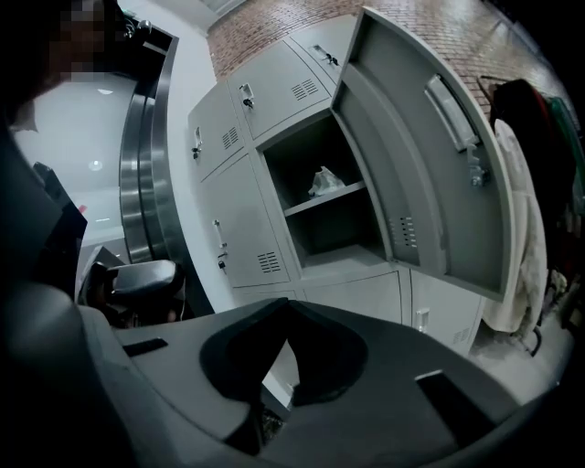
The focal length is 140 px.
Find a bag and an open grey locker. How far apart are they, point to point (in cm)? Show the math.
Bag: at (325, 181), depth ≈ 39.9 cm
Open grey locker: at (321, 215), depth ≈ 74.6 cm
Difference in the image plane ≈ 8.4 cm
Depth difference = 74.6 − 39.9 = 34.7 cm
Straight-line distance = √(difference in the image plane² + depth difference²) = √(8.4² + 34.7²) = 35.7 cm
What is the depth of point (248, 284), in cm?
48.2
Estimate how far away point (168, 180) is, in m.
0.42
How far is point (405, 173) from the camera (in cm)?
17.7
